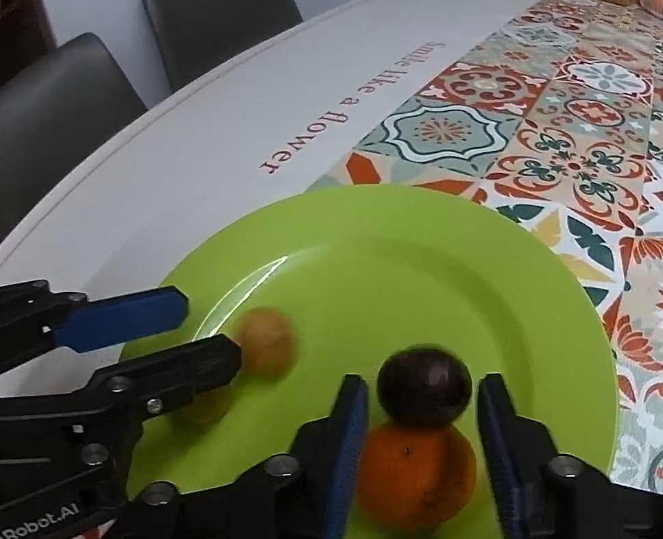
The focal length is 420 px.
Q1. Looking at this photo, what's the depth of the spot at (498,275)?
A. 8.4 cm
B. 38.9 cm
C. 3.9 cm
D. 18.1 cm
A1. D.

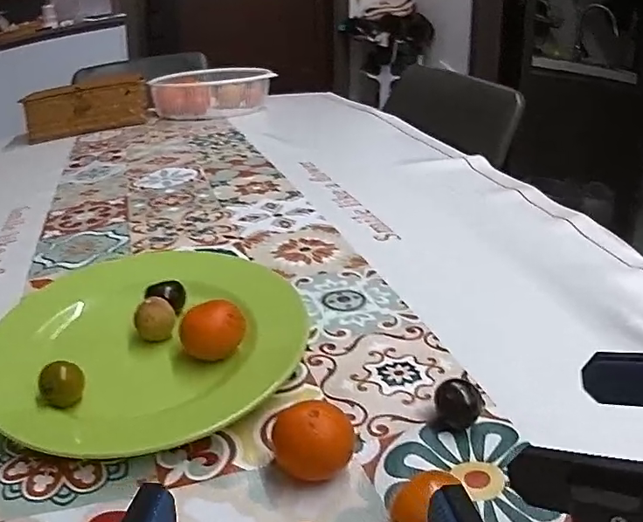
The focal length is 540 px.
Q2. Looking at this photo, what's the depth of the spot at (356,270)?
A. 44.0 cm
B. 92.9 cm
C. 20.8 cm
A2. A.

